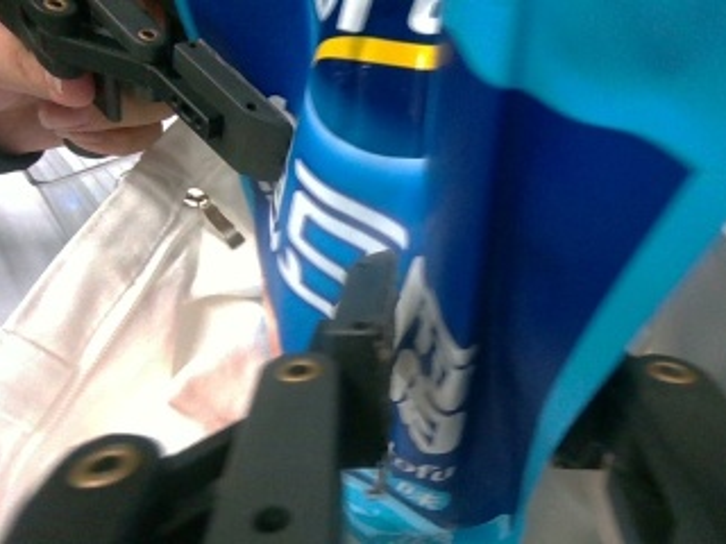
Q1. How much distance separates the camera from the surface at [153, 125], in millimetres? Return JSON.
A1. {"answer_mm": 231}

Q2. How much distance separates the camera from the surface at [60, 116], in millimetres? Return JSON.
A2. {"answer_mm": 207}

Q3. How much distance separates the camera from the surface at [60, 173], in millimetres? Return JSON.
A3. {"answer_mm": 427}

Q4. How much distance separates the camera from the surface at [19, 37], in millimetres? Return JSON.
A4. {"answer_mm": 181}

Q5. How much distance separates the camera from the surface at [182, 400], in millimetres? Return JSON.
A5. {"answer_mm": 203}

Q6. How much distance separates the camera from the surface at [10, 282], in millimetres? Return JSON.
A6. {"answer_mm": 335}

